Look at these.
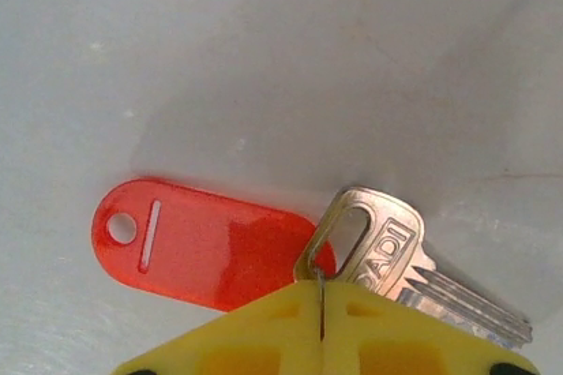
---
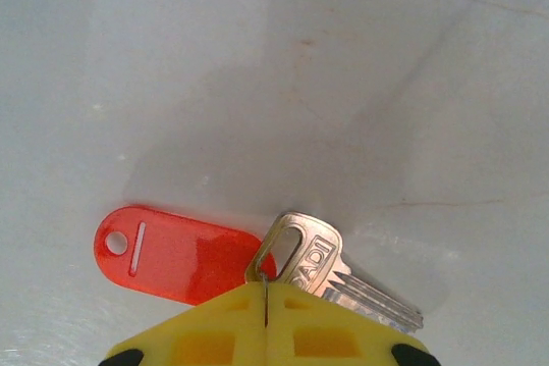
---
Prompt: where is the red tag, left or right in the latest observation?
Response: Left.

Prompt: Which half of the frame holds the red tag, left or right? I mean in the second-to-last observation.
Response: Left.

